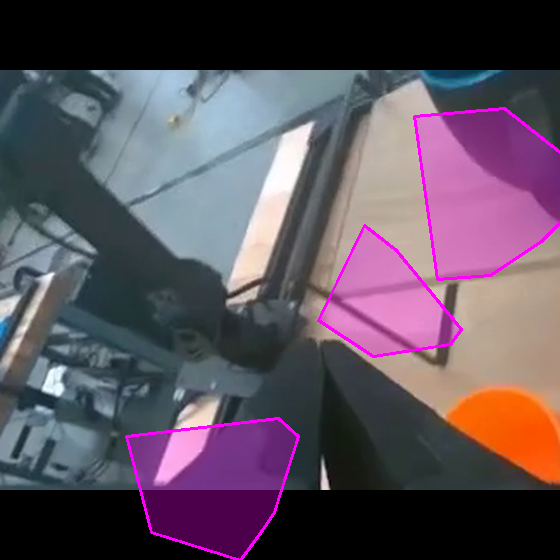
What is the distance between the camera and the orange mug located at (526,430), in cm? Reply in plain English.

The camera's distance to the orange mug located at (526,430) comes out to 37.0 cm.

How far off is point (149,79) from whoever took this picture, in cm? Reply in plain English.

The distance between the lens and point (149,79) is 498.1 cm.

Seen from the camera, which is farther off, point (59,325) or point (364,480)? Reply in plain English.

Between point (364,480) and point (59,325), the one that lies farther from the camera is point (59,325).

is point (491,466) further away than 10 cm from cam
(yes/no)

No.

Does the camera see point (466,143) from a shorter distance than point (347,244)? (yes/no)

Yes.

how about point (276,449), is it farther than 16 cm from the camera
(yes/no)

No.

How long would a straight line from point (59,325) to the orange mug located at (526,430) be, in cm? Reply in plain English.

A straight line from point (59,325) to the orange mug located at (526,430) would be 192.5 cm long.

